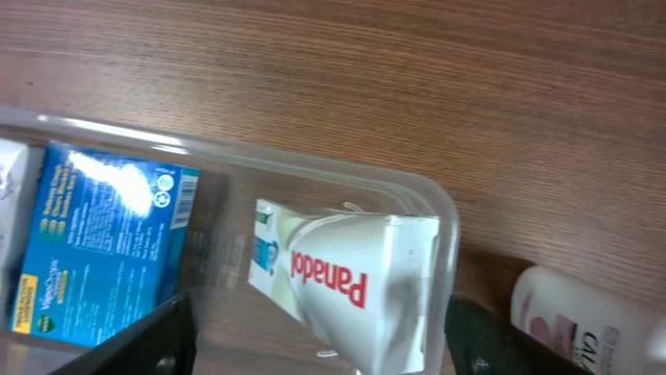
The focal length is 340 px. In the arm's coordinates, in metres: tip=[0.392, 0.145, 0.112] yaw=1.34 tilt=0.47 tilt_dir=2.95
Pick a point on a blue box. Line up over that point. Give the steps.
Blue box: at (114, 202)
Spot straight below the gripper: (330, 294)
Offset right in the picture ≈ -0.122 m
Offset up in the picture ≈ 0.029 m
Picture right, in the arm's axes = (cos(yaw), sin(yaw)) = (cos(1.34), sin(1.34)) = (0.229, 0.973)
Picture up, in the arm's axes = (-sin(yaw), cos(yaw)) = (-0.973, 0.229)
Move = offset right · picture right + offset up · picture up = -0.122 · (0.229, 0.973) + 0.029 · (-0.973, 0.229) = (-0.056, -0.112) m
Goal = tip + move = (0.392, 0.145) + (-0.056, -0.112) = (0.336, 0.033) m
Length of the move = √((-0.056)² + (-0.112)²) = 0.125 m
Lined up before moving (within 0.02 m)? 0.125 ≥ 0.02, so no
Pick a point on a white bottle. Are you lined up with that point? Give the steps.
White bottle: at (597, 327)
Spot straight below the gripper: (330, 294)
Offset right in the picture ≈ 0.109 m
Offset up in the picture ≈ -0.021 m
Picture right, in the arm's axes = (cos(yaw), sin(yaw)) = (cos(1.34), sin(1.34)) = (0.229, 0.973)
Picture up, in the arm's axes = (-sin(yaw), cos(yaw)) = (-0.973, 0.229)
Move = offset right · picture right + offset up · picture up = 0.109 · (0.229, 0.973) + (-0.021) · (-0.973, 0.229) = (0.045, 0.101) m
Goal = tip + move = (0.392, 0.145) + (0.045, 0.101) = (0.437, 0.246) m
Length of the move = √(0.045² + 0.101²) = 0.111 m
Lined up (within 0.02 m)? 0.111 ≥ 0.02, so no
